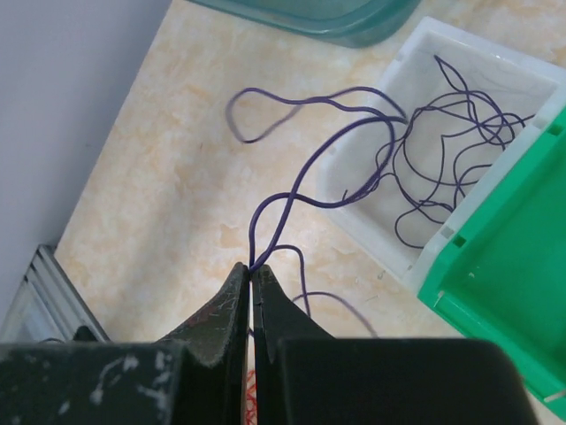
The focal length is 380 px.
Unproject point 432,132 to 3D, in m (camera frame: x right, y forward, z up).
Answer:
(0.136, 0.355, 0.073)

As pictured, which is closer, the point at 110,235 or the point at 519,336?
the point at 519,336

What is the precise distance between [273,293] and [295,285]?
0.310m

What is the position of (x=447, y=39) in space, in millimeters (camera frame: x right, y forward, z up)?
(122, 288, 128)

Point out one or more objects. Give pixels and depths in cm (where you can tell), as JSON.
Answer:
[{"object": "thin dark cable", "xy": [297, 189]}, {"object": "white bin", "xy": [366, 220], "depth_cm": 34.0}]

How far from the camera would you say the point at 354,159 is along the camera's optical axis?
338mm

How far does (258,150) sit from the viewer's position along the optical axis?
46.1 centimetres

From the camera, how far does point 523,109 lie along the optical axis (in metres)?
0.287

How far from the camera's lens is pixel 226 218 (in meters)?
0.471

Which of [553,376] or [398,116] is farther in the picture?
[398,116]

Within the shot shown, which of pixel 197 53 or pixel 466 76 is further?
pixel 197 53

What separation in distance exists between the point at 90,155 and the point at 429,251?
24.30 inches

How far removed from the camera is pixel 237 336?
76 mm

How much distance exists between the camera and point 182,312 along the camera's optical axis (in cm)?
48.6

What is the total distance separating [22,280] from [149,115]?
0.423m

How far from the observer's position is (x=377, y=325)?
0.359 meters

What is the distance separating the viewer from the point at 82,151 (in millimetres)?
662

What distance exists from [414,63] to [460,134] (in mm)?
79
